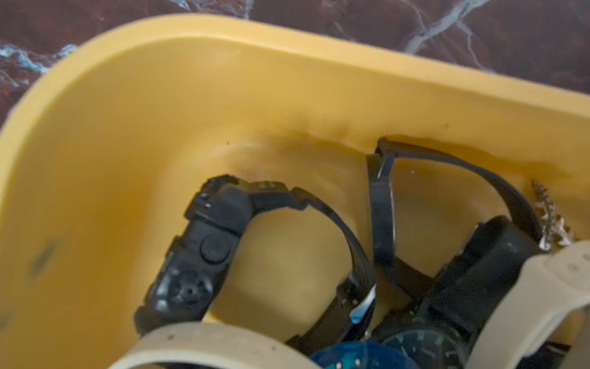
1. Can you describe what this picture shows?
It shows a yellow plastic container holding several wristwatches, most of them black, on a dark marbled surface.
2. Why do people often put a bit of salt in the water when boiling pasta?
The salt seasons the pasta as it cooks, so it tastes better.
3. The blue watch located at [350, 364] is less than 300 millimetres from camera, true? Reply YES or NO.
YES.
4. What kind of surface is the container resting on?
A dark reddish-brown marbled surface
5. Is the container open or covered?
The container is open at the top.
